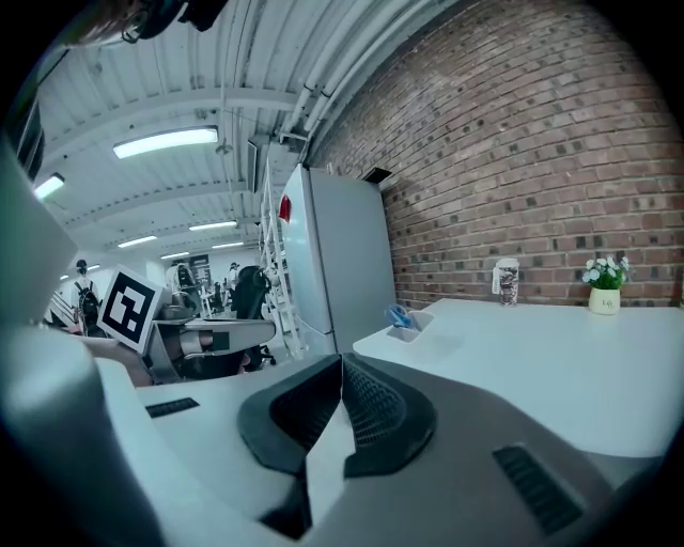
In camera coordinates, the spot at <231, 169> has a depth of 2119 mm.
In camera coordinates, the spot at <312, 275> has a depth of 742 mm.
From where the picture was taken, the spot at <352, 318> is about 826 mm away.
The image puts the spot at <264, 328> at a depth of 169 mm.
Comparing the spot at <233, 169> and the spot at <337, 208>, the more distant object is the spot at <233, 169>.
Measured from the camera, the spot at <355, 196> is 862 mm away.
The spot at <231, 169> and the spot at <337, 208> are 2678 mm apart.
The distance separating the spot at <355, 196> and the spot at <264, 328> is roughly 872 mm.
